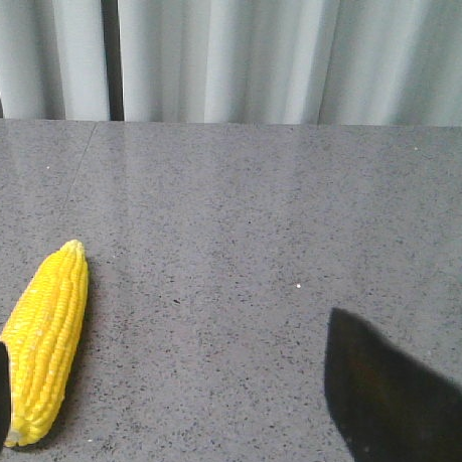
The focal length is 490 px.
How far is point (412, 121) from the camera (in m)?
0.71
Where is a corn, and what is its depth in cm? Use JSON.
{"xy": [41, 331], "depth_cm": 32.1}
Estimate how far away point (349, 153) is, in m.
0.62
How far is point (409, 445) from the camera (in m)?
0.08
